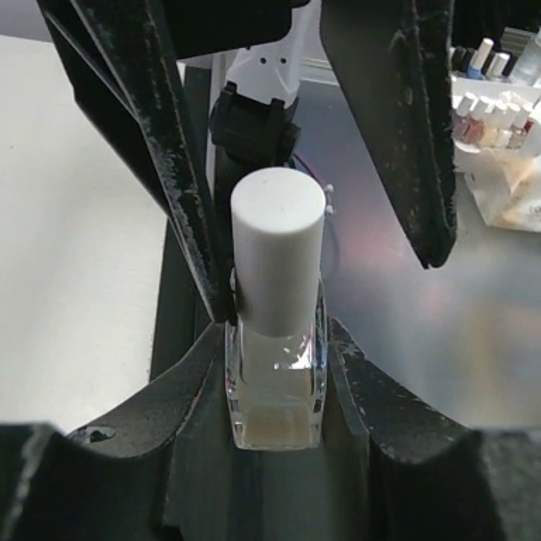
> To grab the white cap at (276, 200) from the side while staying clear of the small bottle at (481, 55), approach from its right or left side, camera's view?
left
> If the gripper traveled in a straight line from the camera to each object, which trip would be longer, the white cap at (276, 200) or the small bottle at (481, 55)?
the small bottle
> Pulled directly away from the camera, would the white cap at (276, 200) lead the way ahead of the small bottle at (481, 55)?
no
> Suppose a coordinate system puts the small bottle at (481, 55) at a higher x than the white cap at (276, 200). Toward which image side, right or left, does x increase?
right
